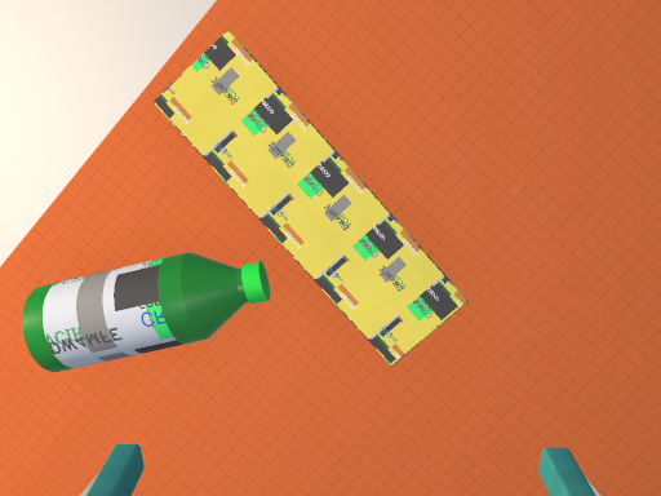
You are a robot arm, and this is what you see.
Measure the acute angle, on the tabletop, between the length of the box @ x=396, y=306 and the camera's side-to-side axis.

48°.

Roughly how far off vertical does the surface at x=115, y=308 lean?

76°.

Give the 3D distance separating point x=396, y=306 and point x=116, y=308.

191 mm.

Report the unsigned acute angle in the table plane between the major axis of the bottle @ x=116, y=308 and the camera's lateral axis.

13°.

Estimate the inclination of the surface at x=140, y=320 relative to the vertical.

82°.

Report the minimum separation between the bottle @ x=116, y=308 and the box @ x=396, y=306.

26 mm.

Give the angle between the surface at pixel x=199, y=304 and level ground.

32°.

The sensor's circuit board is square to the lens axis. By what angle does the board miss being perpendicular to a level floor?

84°.

